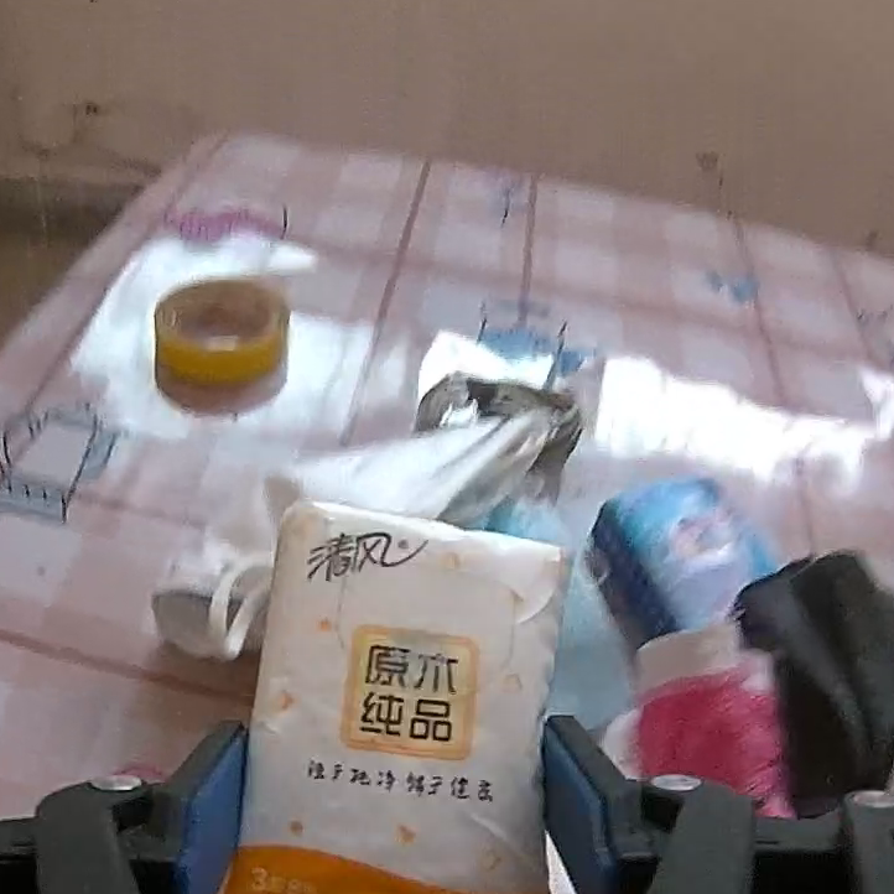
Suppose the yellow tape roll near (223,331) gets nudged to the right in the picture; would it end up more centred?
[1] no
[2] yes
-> 2
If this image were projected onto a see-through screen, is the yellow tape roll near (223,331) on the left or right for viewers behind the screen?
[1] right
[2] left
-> 1
